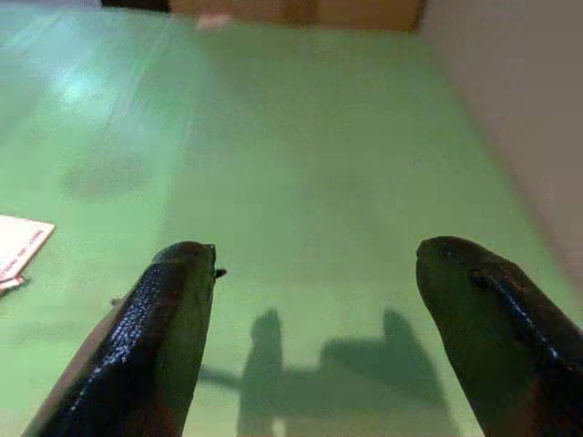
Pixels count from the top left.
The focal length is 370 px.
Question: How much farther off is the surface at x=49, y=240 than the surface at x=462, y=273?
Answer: 5.3 inches

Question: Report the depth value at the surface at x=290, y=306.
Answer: 7.7 inches

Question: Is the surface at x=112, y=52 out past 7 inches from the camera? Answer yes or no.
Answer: yes

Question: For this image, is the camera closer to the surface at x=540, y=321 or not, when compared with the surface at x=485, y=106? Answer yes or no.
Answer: yes

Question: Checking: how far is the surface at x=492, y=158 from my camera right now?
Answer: 11.6 inches

